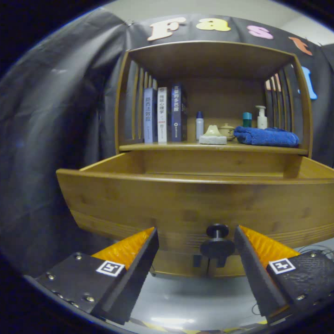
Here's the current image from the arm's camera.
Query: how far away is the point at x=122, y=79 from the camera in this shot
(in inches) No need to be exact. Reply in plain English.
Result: About 14 inches.
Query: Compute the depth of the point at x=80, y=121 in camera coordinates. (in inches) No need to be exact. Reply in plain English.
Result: The depth is 25 inches.
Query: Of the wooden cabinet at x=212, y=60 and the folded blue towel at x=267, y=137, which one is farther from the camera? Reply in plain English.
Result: My answer is the wooden cabinet.
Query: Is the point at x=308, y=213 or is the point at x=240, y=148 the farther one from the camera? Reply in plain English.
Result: the point at x=240, y=148
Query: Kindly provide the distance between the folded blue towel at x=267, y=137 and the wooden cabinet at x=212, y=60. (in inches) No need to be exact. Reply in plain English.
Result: I get 15 inches.
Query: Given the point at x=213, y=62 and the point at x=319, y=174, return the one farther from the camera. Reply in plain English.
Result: The point at x=213, y=62, I'd say.
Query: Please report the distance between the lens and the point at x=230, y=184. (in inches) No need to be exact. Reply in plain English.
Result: The point at x=230, y=184 sits about 5 inches away.
